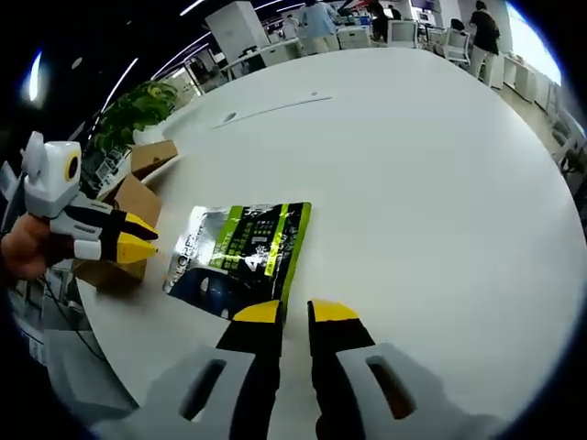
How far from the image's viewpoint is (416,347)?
0.292ft

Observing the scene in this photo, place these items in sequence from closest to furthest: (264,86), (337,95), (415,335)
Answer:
(415,335) → (337,95) → (264,86)

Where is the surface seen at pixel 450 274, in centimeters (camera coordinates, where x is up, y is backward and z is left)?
(-4.4, -10.6, -11.8)

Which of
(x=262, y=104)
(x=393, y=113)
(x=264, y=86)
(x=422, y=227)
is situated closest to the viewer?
(x=422, y=227)

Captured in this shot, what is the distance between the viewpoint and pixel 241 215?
0.660ft

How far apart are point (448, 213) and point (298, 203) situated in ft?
0.468

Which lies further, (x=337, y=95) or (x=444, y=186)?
(x=337, y=95)

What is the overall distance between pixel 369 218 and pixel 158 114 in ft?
2.540

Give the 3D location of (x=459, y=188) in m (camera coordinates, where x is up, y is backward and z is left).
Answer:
(0.028, -0.137, -0.163)

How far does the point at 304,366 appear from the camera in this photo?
0.352ft

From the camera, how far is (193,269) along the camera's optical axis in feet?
0.599

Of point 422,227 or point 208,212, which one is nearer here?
point 422,227

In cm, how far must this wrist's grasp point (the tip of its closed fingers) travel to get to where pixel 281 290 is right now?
2.6

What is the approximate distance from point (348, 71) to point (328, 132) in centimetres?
30.2

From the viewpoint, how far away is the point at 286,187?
20.7 centimetres

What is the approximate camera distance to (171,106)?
1.882 ft

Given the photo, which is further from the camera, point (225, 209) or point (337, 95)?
point (337, 95)

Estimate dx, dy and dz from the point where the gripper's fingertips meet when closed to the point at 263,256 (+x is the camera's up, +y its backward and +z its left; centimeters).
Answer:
(2.1, -3.7, 3.8)

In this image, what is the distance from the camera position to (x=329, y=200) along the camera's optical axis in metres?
0.180

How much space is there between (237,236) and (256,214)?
3.0 centimetres

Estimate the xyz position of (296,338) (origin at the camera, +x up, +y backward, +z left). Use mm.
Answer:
(-89, -121, -2)

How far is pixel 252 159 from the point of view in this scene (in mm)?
261

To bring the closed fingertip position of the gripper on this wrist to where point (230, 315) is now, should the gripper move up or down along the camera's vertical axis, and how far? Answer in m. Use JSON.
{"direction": "down", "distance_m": 0.030}

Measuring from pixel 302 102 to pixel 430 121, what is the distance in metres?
0.235

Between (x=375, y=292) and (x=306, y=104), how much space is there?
1.079ft

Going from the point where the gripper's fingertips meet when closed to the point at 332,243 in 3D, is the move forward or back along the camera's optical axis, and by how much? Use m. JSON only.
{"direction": "forward", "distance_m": 0.028}

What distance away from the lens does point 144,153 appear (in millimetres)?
255
